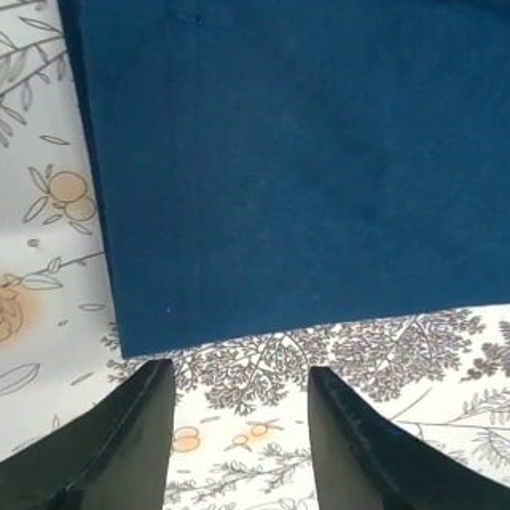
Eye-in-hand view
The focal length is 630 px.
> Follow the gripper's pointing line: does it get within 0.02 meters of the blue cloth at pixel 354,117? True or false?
False.
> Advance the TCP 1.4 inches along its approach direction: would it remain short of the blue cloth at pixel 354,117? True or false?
True.
